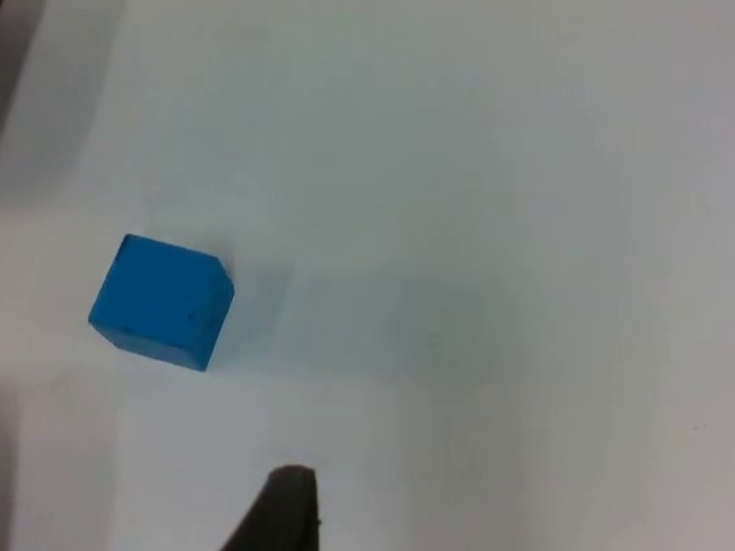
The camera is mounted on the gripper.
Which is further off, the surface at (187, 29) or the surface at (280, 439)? The surface at (187, 29).
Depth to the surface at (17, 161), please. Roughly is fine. About 474 mm.
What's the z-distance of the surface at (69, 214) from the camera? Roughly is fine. About 461 mm.
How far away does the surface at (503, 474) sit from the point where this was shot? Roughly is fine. About 402 mm.
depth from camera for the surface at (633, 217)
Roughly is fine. About 454 mm.
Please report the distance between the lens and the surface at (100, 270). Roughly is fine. About 447 mm.
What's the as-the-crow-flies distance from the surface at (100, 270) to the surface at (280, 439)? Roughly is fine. About 139 mm.
